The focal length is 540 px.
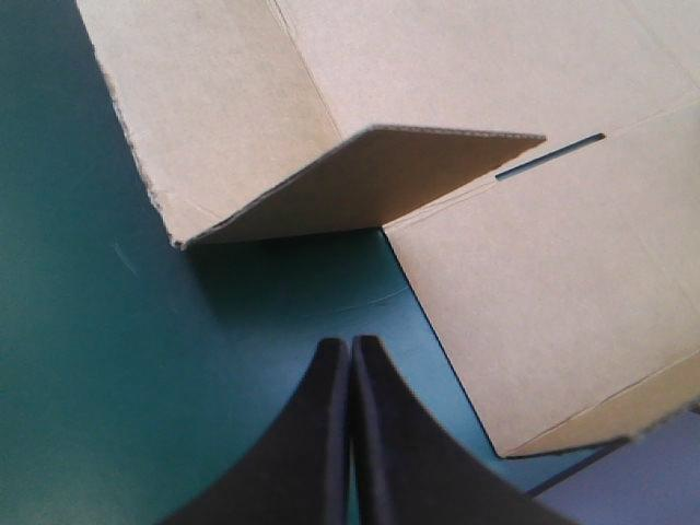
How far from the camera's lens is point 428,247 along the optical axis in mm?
242

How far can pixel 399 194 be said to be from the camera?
187mm

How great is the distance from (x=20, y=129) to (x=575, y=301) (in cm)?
26.4

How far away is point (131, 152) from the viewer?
253 mm

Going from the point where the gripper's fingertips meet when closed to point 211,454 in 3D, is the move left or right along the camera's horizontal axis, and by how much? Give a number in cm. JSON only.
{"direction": "left", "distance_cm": 5.2}

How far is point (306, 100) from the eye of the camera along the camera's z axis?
268mm

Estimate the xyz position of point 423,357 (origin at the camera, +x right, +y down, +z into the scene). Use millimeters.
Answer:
(32, 50, 225)

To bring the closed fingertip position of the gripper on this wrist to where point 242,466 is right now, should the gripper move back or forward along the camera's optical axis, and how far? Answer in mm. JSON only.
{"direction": "back", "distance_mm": 49}

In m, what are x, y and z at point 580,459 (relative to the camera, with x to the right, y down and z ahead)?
(0.092, 0.088, 0.215)

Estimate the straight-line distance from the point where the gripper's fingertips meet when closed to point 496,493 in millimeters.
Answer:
59

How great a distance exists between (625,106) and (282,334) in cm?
20.4

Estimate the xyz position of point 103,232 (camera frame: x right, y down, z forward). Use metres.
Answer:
(-0.106, -0.001, 0.238)

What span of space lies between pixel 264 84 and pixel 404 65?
7.2 centimetres

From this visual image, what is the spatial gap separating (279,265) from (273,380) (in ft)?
0.160

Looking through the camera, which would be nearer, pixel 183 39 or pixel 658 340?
pixel 658 340

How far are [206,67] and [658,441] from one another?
0.263 metres

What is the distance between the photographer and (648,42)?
11.46 inches

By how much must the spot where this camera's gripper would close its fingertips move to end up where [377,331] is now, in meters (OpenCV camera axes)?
(0.012, 0.009, 0.107)

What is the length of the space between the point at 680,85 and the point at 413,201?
0.177 metres

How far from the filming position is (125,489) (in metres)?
0.202

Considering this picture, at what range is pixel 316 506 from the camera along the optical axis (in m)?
0.061

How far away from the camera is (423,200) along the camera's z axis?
21.0 centimetres

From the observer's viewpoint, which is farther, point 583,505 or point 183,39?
point 183,39

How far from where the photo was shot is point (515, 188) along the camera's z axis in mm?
255
